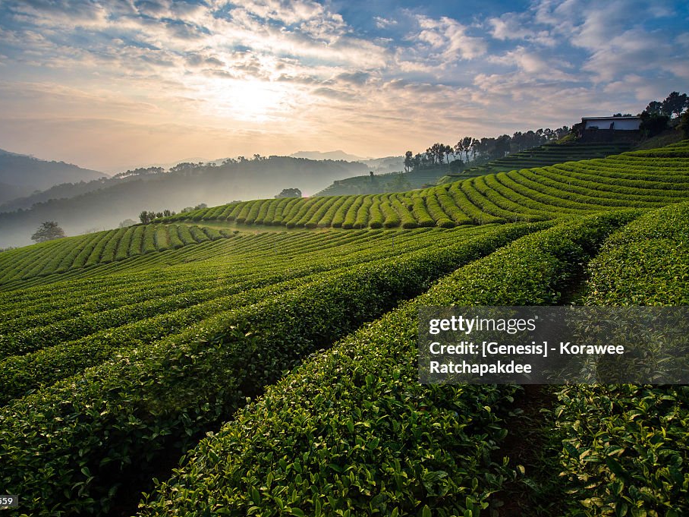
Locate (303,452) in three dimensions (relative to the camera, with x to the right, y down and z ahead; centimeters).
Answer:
(-49, 230, 398)

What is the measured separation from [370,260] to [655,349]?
651 inches

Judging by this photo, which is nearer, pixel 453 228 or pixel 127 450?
pixel 127 450

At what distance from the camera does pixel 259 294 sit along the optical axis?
1295 cm

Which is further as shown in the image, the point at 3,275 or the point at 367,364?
the point at 3,275

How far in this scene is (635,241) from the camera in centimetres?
1161

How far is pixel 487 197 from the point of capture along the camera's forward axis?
52818mm

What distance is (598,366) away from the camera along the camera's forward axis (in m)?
5.02

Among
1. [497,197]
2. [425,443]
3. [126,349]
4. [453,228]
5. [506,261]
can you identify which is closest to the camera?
[425,443]

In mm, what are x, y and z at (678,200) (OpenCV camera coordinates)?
(36052, -6309, 36384)

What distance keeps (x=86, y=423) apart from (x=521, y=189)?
196 feet

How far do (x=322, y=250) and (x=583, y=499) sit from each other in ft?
118

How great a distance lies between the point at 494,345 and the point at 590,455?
2.36 metres

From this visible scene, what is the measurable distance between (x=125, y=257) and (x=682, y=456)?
6772 centimetres

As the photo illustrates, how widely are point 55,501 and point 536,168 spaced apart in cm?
7768

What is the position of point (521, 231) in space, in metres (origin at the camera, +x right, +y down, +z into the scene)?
(11.07, -1.66, 21.02)

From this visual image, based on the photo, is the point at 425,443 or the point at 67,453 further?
the point at 67,453

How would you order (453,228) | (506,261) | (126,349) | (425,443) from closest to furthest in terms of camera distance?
(425,443) < (126,349) < (506,261) < (453,228)

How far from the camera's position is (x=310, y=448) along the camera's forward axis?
3.97 metres

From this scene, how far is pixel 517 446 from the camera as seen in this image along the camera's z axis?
4.87 m

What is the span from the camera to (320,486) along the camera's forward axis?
11.4ft

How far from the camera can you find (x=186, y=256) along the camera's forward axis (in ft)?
168

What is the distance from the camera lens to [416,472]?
11.5ft
